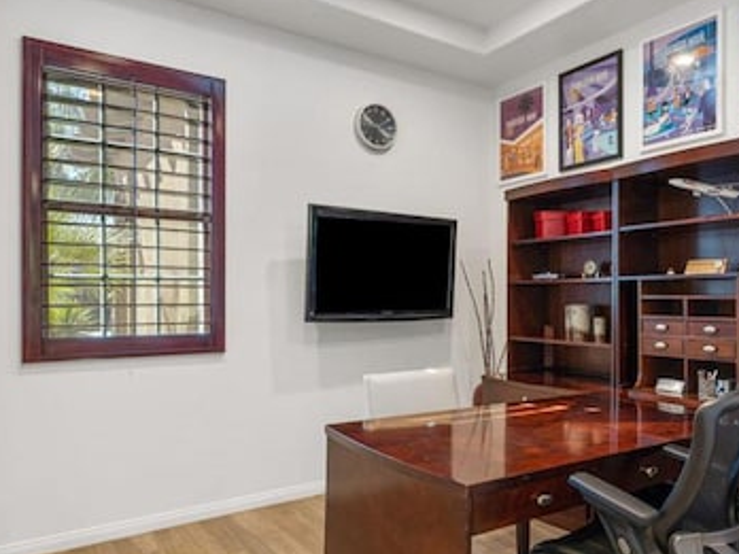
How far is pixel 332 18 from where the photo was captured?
12.2 ft

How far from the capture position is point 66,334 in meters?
3.32

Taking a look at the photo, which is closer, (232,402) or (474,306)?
(232,402)

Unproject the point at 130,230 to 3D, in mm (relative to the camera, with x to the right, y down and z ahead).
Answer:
(-1250, -242, 3495)

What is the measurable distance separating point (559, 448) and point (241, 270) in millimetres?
2341

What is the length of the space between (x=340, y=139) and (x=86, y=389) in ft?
6.88

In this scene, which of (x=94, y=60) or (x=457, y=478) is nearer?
(x=457, y=478)

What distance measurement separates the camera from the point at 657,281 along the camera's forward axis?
3.19 meters

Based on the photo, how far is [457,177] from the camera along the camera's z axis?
4.57m

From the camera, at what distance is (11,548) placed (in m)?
3.15

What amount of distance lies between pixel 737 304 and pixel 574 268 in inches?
58.3

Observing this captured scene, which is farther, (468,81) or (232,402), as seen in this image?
(468,81)

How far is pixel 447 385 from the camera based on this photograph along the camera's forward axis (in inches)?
117

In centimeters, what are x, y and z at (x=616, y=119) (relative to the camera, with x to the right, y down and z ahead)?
(153, -97, 364)

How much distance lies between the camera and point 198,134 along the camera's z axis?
3.70 m

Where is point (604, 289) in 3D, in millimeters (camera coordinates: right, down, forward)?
(1527, 84, 3787)

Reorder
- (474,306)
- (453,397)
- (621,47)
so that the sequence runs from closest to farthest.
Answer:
(453,397) → (621,47) → (474,306)

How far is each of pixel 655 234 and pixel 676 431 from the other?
1542 mm

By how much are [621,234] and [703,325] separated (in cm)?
75

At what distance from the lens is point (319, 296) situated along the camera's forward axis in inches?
150

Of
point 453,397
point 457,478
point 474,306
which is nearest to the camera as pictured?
point 457,478

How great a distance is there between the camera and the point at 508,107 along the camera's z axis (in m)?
4.58

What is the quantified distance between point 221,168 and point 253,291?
739mm
